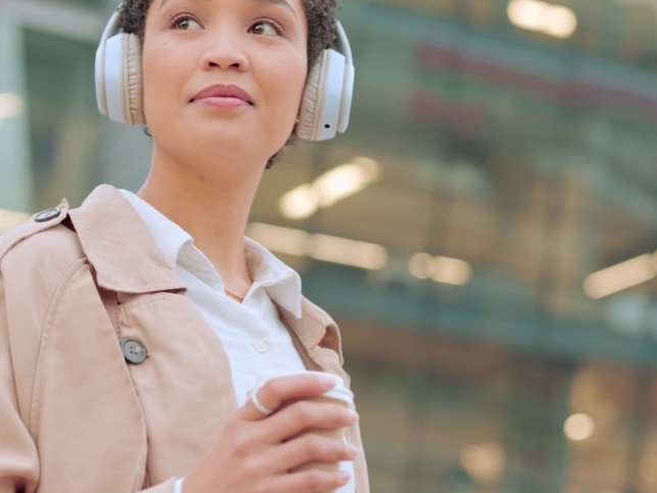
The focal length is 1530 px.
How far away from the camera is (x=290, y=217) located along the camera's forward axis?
1758cm

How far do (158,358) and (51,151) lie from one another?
14.7 metres

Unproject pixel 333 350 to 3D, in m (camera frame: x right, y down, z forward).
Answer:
(0.01, 0.14, 2.13)

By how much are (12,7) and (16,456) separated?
51.0 ft

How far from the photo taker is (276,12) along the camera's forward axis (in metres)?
1.94

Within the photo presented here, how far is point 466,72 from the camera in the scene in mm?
19409

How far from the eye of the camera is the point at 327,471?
143 centimetres

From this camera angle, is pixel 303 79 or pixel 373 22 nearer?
pixel 303 79

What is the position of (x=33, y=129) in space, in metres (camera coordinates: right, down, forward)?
(-3.15, -1.25, 16.12)

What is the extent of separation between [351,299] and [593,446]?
431 cm

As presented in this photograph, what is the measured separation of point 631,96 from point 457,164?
10.6 feet

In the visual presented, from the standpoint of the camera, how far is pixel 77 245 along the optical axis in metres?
1.78

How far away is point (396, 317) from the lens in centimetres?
1836

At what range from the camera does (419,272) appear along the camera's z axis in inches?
734

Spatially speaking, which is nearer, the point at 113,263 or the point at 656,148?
the point at 113,263

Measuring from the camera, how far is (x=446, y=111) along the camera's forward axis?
1925 centimetres

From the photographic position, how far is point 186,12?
1.91 m

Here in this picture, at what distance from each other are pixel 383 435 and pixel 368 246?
228 cm

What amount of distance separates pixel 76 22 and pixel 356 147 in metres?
3.78

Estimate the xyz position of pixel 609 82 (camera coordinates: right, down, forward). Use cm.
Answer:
(378, -222, 2084)

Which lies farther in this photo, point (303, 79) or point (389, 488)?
point (389, 488)
